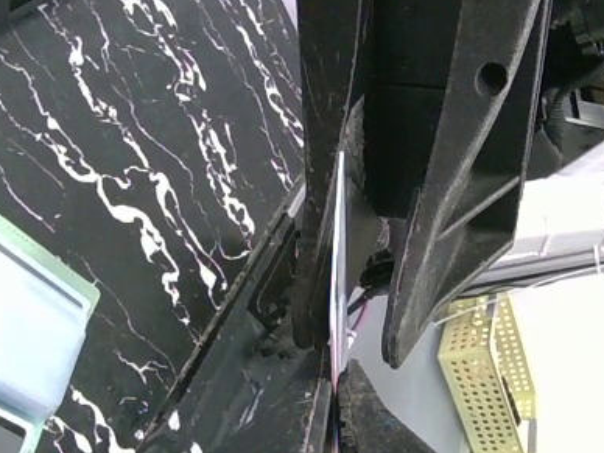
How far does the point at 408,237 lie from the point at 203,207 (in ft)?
1.131

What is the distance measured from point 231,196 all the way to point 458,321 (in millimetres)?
504

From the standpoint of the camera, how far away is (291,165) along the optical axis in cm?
62.7

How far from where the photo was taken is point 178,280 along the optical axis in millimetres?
443

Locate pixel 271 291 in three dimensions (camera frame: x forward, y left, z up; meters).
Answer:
(0.531, 0.026, -0.057)

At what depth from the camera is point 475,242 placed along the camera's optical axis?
199mm

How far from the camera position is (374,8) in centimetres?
18.4

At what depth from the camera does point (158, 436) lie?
1.280ft

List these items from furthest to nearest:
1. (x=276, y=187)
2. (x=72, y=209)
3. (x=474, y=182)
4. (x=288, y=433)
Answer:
(x=276, y=187)
(x=72, y=209)
(x=474, y=182)
(x=288, y=433)

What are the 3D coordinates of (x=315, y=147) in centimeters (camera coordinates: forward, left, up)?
(17.4, -0.4, 2.2)

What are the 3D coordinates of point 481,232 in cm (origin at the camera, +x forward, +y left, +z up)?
(20.0, -6.0, -0.2)

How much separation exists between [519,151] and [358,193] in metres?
0.051

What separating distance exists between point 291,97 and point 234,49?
97 millimetres

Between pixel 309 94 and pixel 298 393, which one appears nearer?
pixel 298 393

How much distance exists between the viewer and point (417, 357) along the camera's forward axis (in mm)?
814

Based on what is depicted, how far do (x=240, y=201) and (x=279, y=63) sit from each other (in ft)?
0.635

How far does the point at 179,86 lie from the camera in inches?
19.63

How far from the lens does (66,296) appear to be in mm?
346

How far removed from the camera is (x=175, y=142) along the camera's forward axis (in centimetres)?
47.8

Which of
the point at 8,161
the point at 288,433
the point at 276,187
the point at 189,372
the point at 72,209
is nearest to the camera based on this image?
the point at 288,433

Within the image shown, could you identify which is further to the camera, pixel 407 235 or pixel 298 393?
pixel 407 235

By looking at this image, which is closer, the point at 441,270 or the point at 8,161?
the point at 441,270

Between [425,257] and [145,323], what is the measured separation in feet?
0.941
